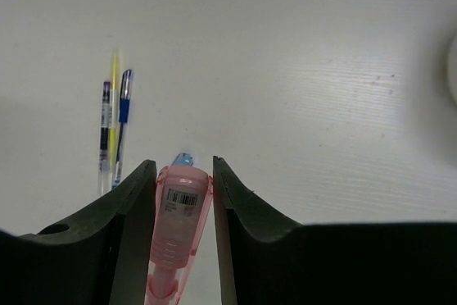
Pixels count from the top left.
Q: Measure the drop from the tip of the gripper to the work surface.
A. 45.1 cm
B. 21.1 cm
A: B
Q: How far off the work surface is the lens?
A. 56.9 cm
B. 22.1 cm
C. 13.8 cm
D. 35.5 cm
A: D
